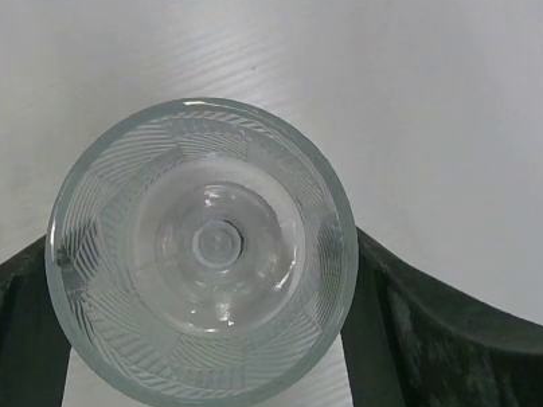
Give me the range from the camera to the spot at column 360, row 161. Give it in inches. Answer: 9.8 inches
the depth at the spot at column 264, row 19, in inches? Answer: 10.0 inches
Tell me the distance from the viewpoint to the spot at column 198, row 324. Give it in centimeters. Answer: 14.5 centimeters
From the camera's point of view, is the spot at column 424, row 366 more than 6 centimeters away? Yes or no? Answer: Yes
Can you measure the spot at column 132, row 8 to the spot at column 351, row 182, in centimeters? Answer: 13.7 centimeters
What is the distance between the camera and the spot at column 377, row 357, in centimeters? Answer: 10.8 centimeters
